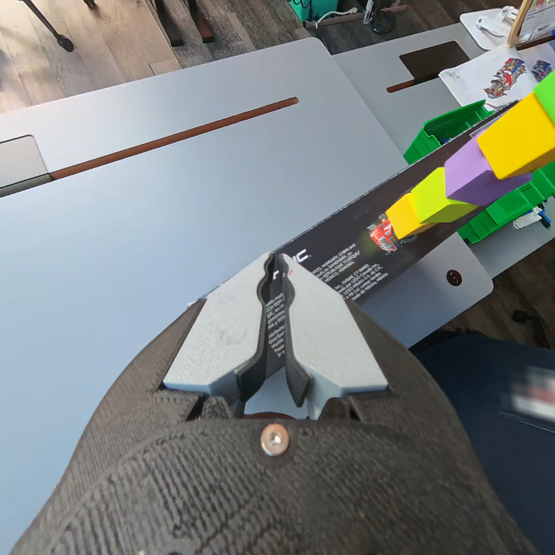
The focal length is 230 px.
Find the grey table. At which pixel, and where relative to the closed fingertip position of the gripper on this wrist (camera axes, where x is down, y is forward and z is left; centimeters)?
[150, 225], offset (-8.2, 27.9, 23.5)

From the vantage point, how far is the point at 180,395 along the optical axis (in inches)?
2.44

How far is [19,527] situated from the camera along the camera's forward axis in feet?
1.015

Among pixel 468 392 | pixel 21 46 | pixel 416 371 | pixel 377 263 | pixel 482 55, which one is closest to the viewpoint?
pixel 416 371

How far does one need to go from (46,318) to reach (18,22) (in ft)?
7.128

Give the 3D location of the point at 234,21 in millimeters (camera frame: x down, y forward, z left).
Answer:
(-1756, 1597, 294)

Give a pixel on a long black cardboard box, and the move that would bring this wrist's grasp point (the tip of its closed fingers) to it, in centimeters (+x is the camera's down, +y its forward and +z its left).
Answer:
[345, 261], offset (0.3, 2.4, -5.2)

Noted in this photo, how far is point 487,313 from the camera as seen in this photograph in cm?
134.0

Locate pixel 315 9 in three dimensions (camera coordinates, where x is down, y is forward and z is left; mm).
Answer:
(-1870, 1626, -267)

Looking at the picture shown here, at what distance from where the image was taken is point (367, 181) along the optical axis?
1.697 ft

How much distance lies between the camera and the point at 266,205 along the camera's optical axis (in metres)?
0.472

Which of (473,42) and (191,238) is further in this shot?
(473,42)

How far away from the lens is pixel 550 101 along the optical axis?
0.089 metres

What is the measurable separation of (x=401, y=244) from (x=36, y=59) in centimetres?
221.8

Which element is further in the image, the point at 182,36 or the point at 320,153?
the point at 182,36

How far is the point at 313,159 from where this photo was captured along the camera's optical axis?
514 mm

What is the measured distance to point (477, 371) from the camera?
1.090ft

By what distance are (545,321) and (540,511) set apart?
1796mm

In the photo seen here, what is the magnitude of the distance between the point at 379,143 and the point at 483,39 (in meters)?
0.723
